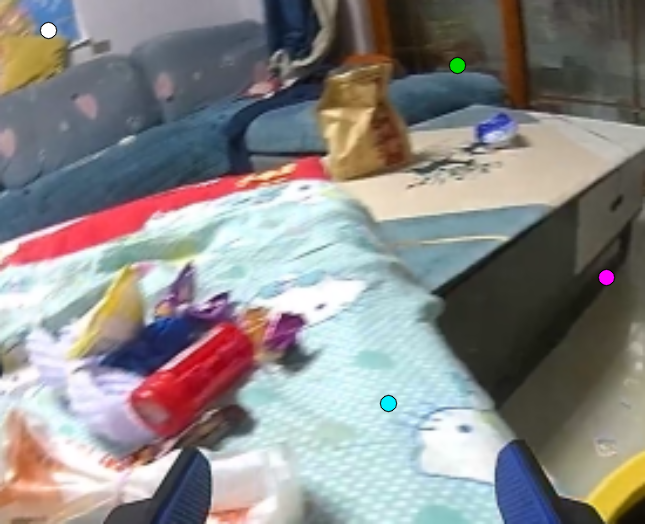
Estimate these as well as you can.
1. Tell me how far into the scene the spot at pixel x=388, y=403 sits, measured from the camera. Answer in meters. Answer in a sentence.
The picture puts the spot at pixel x=388, y=403 at a depth of 0.28 m.
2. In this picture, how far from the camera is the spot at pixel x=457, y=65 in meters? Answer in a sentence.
In camera coordinates, the spot at pixel x=457, y=65 has a depth of 2.60 m.
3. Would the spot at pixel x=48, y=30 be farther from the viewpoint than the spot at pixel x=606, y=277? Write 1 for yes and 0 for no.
1
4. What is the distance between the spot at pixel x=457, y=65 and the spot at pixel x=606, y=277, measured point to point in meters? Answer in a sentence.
Taking depth into account, the spot at pixel x=457, y=65 and the spot at pixel x=606, y=277 are 1.67 m apart.
